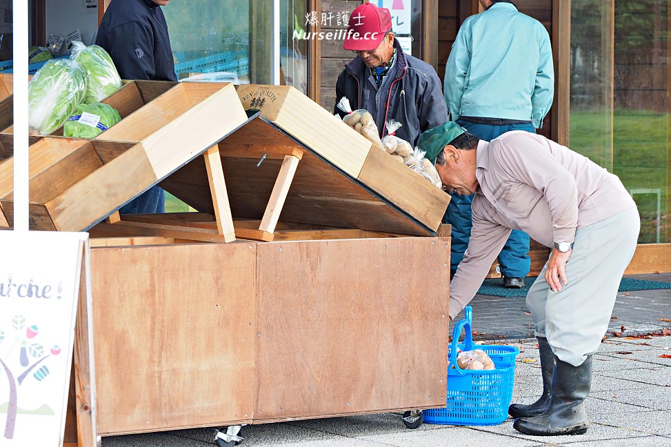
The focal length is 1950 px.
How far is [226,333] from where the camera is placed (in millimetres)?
6375

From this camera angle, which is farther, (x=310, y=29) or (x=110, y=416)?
(x=310, y=29)

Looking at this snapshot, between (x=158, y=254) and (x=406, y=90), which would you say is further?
(x=406, y=90)

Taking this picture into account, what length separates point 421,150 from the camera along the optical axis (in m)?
7.30

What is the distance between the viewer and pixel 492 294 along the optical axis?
512 inches

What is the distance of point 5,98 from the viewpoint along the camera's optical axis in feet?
24.8

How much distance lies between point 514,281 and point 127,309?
7467 millimetres

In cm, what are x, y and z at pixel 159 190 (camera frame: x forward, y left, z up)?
(927, 84, 16)

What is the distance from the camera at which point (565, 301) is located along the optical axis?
23.2 feet

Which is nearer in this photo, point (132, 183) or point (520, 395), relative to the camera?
point (132, 183)

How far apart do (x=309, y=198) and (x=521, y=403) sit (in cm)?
135

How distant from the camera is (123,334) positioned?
611cm

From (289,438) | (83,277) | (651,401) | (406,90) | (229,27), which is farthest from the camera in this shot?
(229,27)

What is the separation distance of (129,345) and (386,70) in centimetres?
382

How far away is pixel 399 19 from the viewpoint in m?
13.7

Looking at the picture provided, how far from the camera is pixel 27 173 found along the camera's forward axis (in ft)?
18.2

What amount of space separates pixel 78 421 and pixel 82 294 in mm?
387

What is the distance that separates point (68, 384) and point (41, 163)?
40.8 inches

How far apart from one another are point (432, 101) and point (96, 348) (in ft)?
13.2

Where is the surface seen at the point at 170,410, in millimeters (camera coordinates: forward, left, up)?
(6281, 531, -601)

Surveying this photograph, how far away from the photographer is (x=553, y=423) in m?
7.06

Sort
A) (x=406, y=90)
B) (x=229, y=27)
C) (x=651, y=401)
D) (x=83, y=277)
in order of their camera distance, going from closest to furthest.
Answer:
(x=83, y=277) < (x=651, y=401) < (x=406, y=90) < (x=229, y=27)

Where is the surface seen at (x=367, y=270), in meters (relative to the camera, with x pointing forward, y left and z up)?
(6.75, -0.11, -0.16)
